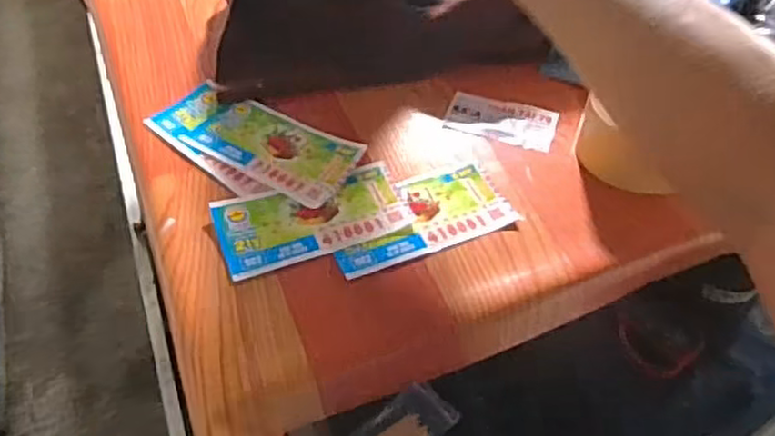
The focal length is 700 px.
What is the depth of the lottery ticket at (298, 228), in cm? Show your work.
Edge pixels: (218, 244), (395, 190)
Actual span ≈ 12.3 cm
Span in the image = sqrt((395 - 218)^2 + (244 - 190)^2) = 185 px
Depth = focal length * actual span / span in the image = 700 * 12.3 / 185 = 46.5 cm
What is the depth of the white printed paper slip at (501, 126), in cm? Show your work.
Edge pixels: (447, 108), (555, 133)
Actual span ≈ 8.4 cm
Span in the image = sqrt((555 - 447)^2 + (133 - 108)^2) = 111 px
Depth = focal length * actual span / span in the image = 700 * 8.4 / 111 = 53.0 cm
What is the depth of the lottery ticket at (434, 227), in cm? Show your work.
Edge pixels: (333, 254), (505, 198)
Actual span ≈ 12.1 cm
Span in the image = sqrt((505 - 333)^2 + (254 - 198)^2) = 181 px
Depth = focal length * actual span / span in the image = 700 * 12.1 / 181 = 46.8 cm
